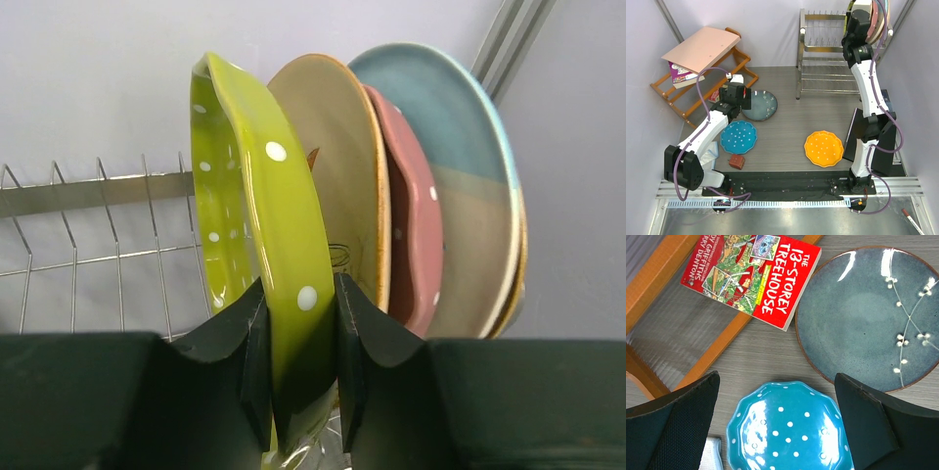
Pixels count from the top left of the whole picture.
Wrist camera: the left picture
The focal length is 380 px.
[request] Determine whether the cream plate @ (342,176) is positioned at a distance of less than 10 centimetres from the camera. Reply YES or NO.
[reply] NO
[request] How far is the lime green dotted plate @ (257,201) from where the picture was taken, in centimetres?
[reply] 9.1 centimetres.
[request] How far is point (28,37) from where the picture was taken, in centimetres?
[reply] The depth is 22.8 centimetres.
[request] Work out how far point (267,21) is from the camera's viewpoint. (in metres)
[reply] 0.281 metres from the camera.
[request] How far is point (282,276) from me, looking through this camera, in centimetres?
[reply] I'd say 9.5 centimetres.
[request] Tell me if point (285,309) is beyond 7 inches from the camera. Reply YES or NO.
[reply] NO
